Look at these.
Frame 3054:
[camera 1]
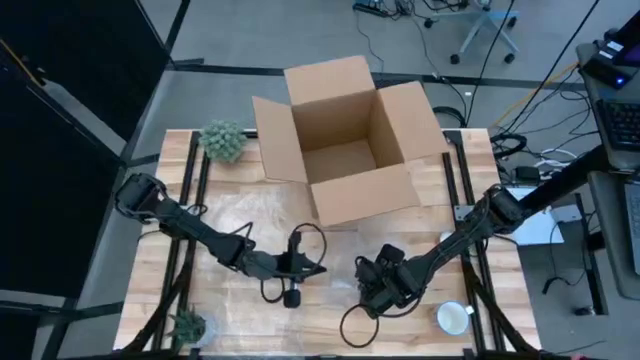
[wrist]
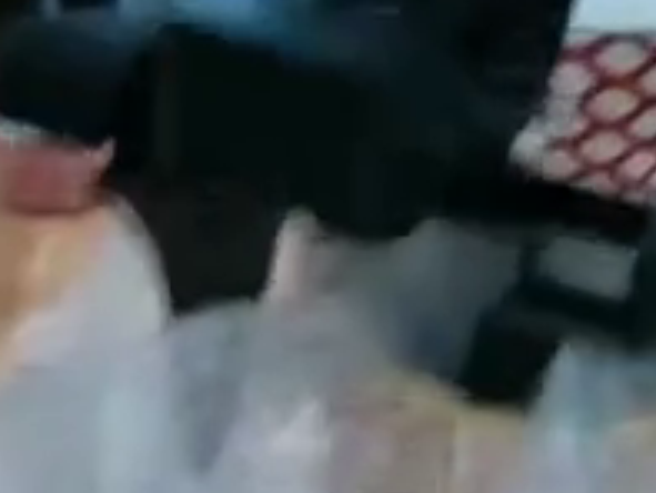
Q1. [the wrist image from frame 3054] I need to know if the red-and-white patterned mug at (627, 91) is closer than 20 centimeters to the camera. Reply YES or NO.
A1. NO.

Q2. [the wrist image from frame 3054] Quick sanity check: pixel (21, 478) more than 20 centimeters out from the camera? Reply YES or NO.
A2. YES.

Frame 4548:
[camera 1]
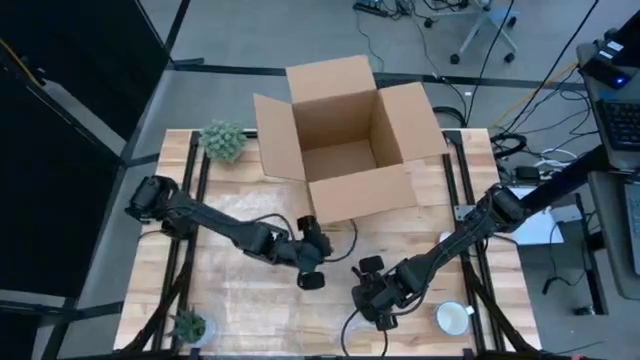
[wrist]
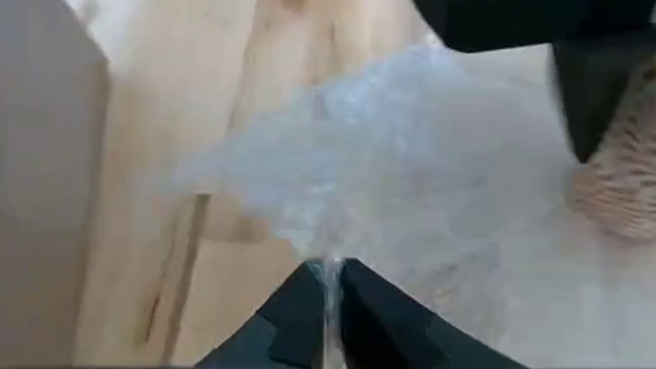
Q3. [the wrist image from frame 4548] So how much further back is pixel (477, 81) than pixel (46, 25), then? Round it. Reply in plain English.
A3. Along the optical axis, pixel (477, 81) is offset behind pixel (46, 25) by 6 centimeters.

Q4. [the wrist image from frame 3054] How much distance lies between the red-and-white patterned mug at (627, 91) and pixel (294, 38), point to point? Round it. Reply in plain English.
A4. The actual distance between the red-and-white patterned mug at (627, 91) and pixel (294, 38) is close to 25 centimeters.

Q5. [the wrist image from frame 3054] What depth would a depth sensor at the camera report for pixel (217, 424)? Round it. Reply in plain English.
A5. The distance from the camera to pixel (217, 424) is 37 centimeters.

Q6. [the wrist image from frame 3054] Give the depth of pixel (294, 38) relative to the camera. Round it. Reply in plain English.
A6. Along the camera's viewing axis, pixel (294, 38) is 18 centimeters out.

